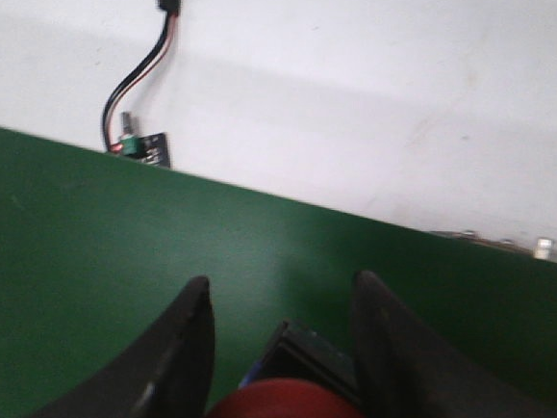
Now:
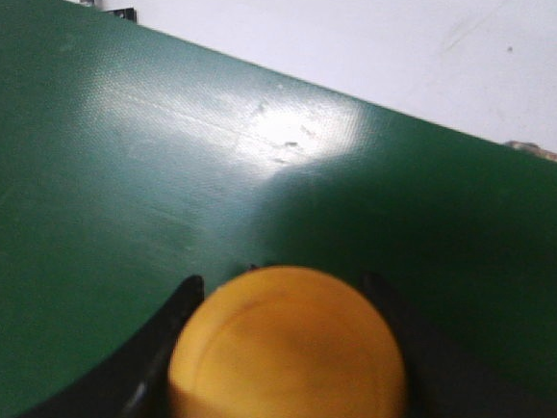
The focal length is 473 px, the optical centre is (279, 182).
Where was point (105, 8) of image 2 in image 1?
[142, 135]
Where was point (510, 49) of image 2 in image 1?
[466, 138]
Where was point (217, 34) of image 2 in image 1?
[232, 145]
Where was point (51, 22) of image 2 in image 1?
[112, 174]
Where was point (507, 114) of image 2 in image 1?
[469, 190]
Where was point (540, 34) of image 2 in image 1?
[488, 123]
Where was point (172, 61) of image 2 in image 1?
[201, 194]
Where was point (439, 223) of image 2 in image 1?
[407, 301]
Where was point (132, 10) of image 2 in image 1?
[162, 134]
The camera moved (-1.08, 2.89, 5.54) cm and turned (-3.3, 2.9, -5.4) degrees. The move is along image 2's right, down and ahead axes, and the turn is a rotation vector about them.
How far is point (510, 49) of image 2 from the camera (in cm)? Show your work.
Match in image 1: (466, 138)
Lens distortion: small
Corrected for the turn = (466, 138) rotated by (3.3, -2.9, 5.4) degrees = (444, 128)
Parallax in y = 128 - 49 = 79 px
Pixels from centre = 128 - 182 = -54 px
Depth = (focal length · move down - pixels from centre · move ahead) / parallax = (473 · 2.89 - (-54) · 5.54) / 79 = (1366.97 - (-299.16)) / 79 = 1666.13 / 79 = 21.1 cm
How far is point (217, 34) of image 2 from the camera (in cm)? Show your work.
Match in image 1: (232, 145)
Lens distortion: small
Corrected for the turn = (232, 145) rotated by (3.3, -2.9, 5.4) degrees = (212, 112)
Parallax in y = 112 - 34 = 78 px
Pixels from centre = 112 - 182 = -70 px
Depth = (focal length · move down - pixels from centre · move ahead) / parallax = (473 · 2.89 - (-70) · 5.54) / 78 = (1366.97 - (-387.8)) / 78 = 1754.77 / 78 = 22.5 cm
